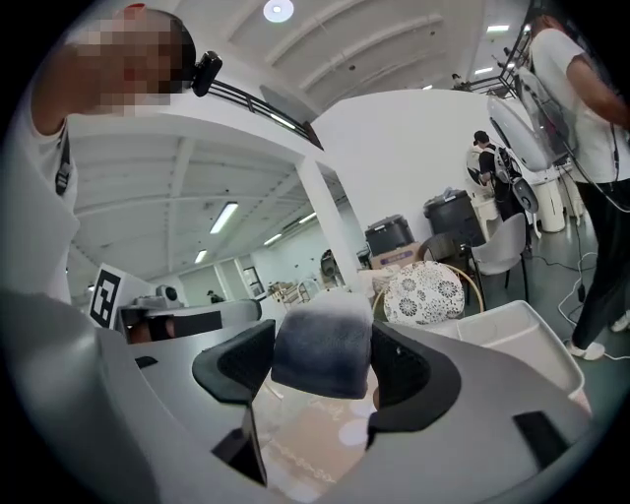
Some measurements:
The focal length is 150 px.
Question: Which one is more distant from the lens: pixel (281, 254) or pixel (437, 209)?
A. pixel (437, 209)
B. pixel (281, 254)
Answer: B

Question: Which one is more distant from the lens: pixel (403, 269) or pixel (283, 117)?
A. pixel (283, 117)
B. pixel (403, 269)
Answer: A

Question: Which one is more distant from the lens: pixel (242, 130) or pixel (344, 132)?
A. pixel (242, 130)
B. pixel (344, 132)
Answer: B

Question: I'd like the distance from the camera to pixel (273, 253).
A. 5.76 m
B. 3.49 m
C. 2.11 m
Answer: A

